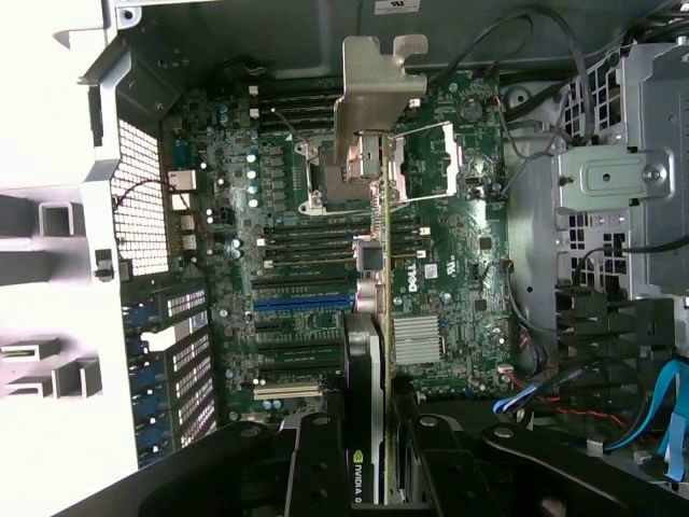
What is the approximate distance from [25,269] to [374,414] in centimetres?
38.9

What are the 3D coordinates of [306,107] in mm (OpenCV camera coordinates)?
(-34, -145, 391)

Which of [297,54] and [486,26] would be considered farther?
[297,54]

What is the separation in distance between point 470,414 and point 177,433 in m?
0.233

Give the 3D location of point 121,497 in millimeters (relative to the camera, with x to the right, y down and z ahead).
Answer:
(-40, 42, 76)

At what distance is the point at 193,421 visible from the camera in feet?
1.104

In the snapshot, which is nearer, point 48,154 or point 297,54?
point 297,54

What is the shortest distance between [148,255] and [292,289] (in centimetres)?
13.0

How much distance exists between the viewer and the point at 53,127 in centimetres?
41.2

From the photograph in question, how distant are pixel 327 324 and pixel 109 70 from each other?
0.261 meters

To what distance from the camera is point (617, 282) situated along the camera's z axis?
341 mm

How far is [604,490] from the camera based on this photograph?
0.261 feet

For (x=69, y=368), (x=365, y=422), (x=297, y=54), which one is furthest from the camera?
(x=69, y=368)

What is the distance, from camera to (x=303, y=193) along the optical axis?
0.395 metres

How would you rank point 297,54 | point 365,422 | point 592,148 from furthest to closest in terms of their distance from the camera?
point 297,54, point 592,148, point 365,422

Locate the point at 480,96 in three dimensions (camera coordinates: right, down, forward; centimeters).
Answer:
(12.8, -15.6, 39.2)

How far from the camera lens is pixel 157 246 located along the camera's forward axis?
343mm

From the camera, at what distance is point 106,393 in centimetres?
25.3

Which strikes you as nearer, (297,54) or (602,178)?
(602,178)

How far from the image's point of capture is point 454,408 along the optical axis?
0.377 metres

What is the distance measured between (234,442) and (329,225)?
30.9 cm

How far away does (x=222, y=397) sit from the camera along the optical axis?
40.4cm

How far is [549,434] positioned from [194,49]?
0.426 m
